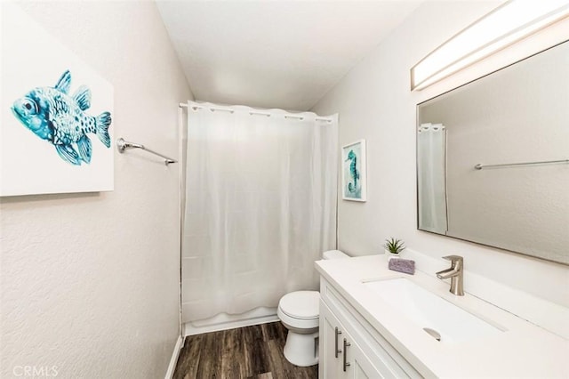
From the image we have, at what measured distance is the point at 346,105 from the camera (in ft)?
6.20

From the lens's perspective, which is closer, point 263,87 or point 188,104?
point 188,104

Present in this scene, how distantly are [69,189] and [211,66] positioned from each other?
158 cm

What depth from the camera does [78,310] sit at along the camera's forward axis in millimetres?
587

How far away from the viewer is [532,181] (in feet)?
2.43

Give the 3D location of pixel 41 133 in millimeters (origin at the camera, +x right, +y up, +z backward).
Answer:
(-519, 120, -441)

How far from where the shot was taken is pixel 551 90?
2.29 ft

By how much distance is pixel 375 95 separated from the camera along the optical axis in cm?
151

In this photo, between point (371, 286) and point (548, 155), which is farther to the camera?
point (371, 286)

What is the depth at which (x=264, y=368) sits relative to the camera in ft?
4.92

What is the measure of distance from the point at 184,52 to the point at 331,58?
3.68ft

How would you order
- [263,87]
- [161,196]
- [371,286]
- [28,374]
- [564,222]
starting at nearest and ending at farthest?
1. [28,374]
2. [564,222]
3. [371,286]
4. [161,196]
5. [263,87]

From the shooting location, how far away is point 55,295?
517 millimetres

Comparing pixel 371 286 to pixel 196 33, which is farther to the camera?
pixel 196 33

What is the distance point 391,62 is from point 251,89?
1295 mm

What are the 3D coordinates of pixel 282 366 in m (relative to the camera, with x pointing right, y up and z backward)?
(-0.02, -1.30, -1.53)

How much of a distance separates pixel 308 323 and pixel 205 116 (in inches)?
70.8

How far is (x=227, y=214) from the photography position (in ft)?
5.98

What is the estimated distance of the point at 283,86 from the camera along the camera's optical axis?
2066 millimetres

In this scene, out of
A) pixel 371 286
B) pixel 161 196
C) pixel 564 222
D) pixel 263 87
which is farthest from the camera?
pixel 263 87

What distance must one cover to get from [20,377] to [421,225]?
1.51 metres

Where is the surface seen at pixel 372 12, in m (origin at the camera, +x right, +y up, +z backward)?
(0.52, 1.04, -1.21)

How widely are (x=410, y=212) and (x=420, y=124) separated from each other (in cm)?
50
